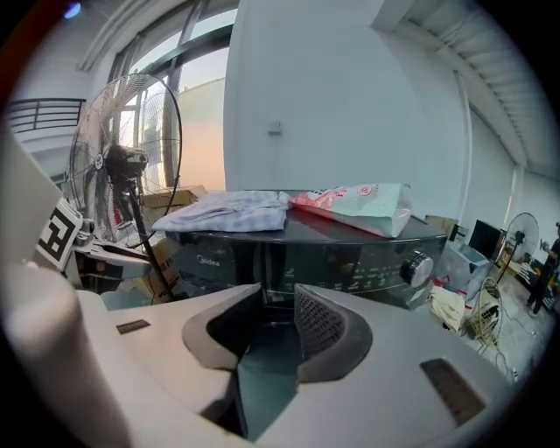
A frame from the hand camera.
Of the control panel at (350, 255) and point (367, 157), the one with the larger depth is point (367, 157).
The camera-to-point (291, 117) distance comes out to 73.8 cm.
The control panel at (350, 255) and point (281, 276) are 10.9 cm apart.
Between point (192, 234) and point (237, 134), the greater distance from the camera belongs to point (237, 134).
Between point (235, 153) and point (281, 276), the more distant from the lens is point (235, 153).
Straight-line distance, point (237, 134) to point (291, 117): 39.0 cm.
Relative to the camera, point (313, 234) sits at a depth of 19.4 cm.
